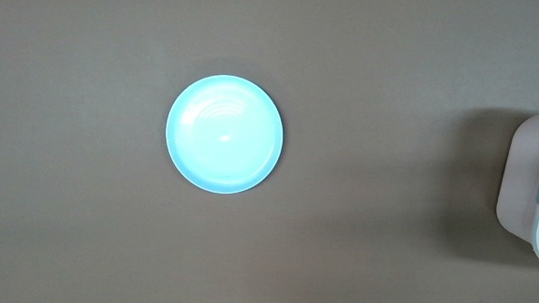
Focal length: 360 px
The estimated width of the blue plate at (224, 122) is 18 centimetres.
